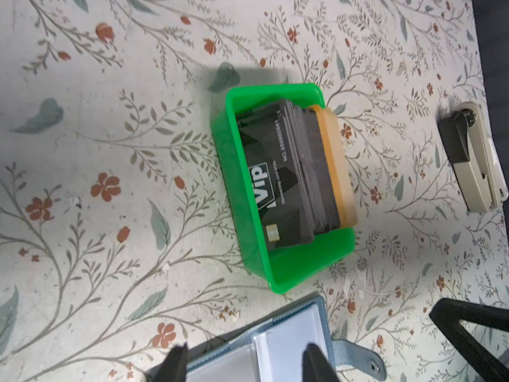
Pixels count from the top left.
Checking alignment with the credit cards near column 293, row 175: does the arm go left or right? Hmm, right.
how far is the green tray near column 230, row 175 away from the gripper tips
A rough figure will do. Around 14cm to the green tray near column 230, row 175.
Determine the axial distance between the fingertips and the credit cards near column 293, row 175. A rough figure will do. 14cm from the fingertips.
